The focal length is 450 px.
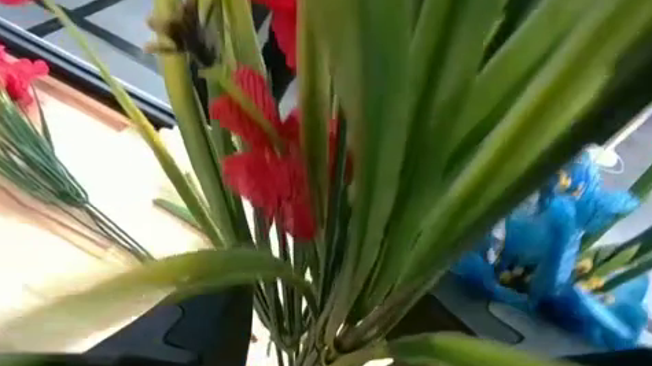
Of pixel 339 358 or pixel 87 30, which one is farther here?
pixel 87 30

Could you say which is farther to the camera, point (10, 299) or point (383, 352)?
point (10, 299)

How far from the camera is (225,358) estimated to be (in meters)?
0.071

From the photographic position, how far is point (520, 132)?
0.069 metres

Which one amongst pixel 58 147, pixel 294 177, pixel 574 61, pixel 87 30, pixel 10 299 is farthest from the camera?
pixel 87 30

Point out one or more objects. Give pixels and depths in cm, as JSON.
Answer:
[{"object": "green stems", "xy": [326, 218], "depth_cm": 8.5}]

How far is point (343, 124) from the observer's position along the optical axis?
0.255 ft

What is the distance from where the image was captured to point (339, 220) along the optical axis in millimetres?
85

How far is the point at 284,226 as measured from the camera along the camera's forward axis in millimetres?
87

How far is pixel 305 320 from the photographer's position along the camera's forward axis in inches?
3.73

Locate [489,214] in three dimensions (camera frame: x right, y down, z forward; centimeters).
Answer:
(2.6, 0.5, 7.4)

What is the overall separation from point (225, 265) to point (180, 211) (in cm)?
29.3

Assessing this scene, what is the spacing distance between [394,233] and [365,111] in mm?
23

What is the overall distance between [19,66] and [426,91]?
1.354ft

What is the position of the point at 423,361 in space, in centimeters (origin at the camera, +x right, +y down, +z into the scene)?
(1.6, 3.0, 7.6)

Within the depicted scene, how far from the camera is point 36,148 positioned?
33.0cm

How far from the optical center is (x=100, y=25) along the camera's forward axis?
1805 mm

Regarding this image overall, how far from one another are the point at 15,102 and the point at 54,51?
7.6 cm
